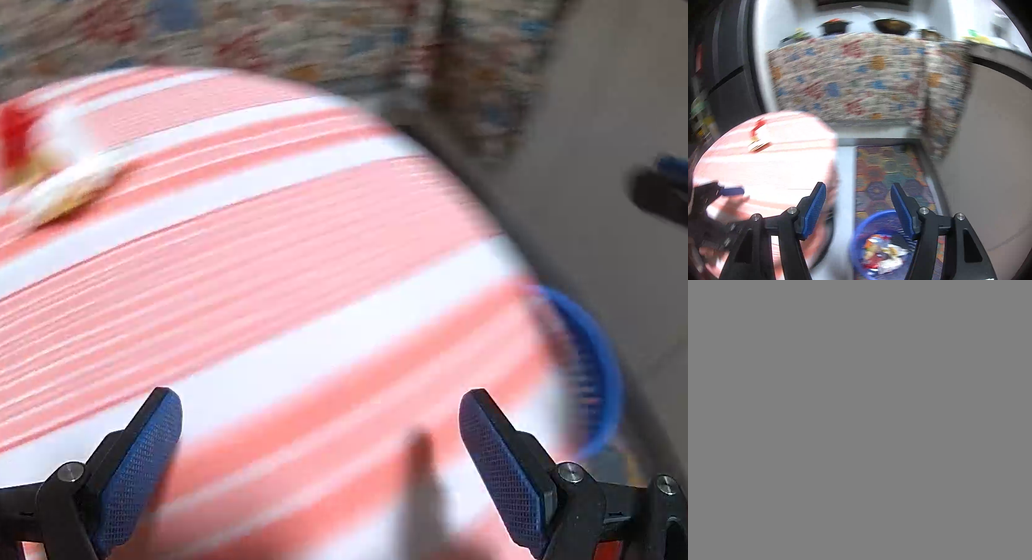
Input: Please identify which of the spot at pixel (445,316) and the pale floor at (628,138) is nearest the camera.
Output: the spot at pixel (445,316)
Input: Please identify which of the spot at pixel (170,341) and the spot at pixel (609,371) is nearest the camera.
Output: the spot at pixel (170,341)
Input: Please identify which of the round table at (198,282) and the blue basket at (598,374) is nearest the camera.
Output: the round table
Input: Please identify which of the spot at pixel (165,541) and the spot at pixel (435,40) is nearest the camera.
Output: the spot at pixel (165,541)
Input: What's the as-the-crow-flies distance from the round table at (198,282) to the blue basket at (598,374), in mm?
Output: 546 mm
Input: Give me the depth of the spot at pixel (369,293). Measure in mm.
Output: 175 mm
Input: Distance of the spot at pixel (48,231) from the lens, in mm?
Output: 170 mm
